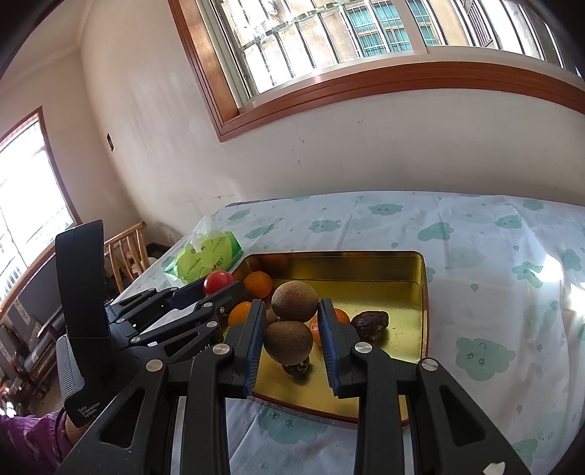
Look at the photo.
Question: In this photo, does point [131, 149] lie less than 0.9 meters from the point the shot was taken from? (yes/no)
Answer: no

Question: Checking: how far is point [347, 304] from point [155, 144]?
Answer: approx. 1.452 meters

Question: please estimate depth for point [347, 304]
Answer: approx. 0.253 meters

